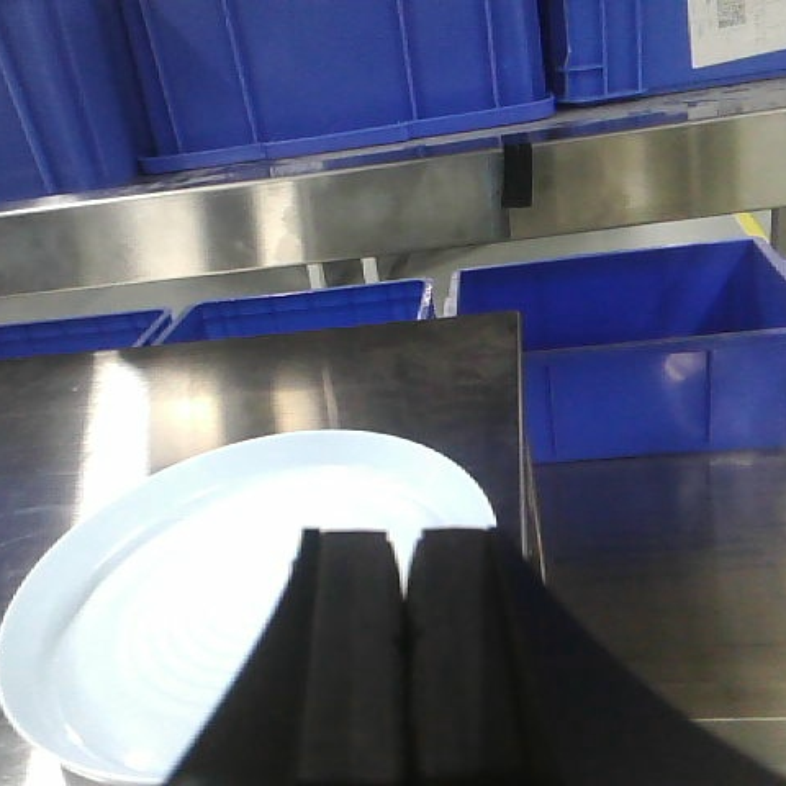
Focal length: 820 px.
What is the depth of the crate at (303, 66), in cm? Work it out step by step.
Actual size ≈ 33.3 cm
Endpoints: (143, 86), (540, 38)
Apparent size = √((540 - 143)² + (86 - 38)²) = 400 px
Depth = focal length × actual size / apparent size = 820 × 33.3 / 400 = 68.3 cm
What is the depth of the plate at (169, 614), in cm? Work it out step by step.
Actual size ≈ 18.2 cm
Endpoints: (18, 731), (399, 437)
Apparent size = √((399 - 18)² + (731 - 437)²) = 481 px
Depth = focal length × actual size / apparent size = 820 × 18.2 / 481 = 31.0 cm
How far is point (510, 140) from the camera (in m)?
0.510
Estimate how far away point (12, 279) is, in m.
0.576
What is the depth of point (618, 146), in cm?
49.3
